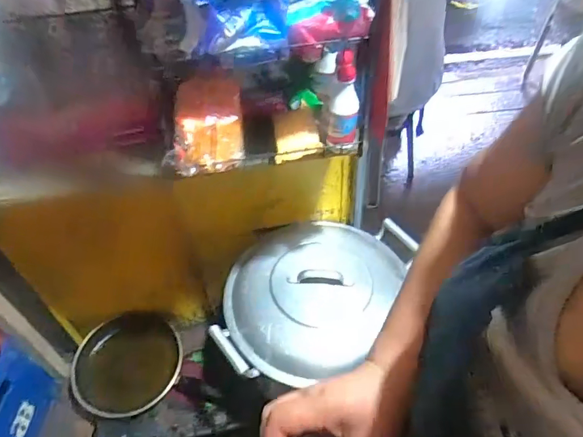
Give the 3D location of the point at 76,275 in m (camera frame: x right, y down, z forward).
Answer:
(-0.526, 0.139, 1.108)

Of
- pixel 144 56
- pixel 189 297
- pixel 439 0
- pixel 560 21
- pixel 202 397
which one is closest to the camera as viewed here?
pixel 144 56

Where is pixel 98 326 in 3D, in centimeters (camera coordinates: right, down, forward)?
(-52.5, 29.4, 123.6)

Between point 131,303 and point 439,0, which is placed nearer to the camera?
point 131,303

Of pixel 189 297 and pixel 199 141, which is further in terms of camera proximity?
pixel 189 297

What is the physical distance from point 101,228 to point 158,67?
0.51 meters

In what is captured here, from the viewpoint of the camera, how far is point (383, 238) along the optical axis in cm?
108.8

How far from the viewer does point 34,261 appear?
104.2 cm

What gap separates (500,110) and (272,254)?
6.109ft

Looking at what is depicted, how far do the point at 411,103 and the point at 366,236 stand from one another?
824mm

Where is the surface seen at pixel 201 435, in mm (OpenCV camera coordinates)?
(-222, 533, 1115)

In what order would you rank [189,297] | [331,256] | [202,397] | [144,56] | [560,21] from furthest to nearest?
[560,21], [189,297], [202,397], [331,256], [144,56]

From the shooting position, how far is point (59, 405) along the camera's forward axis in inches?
45.64

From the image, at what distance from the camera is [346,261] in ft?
3.40

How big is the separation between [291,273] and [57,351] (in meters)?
0.67

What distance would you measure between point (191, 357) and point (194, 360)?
1.2 centimetres

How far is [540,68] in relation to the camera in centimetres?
252.9

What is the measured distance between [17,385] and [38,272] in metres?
0.28

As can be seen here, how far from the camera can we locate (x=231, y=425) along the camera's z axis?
3.681 ft

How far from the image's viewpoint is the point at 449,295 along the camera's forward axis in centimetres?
30.7

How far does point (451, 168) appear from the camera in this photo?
7.276ft

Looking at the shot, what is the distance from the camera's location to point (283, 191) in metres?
1.08
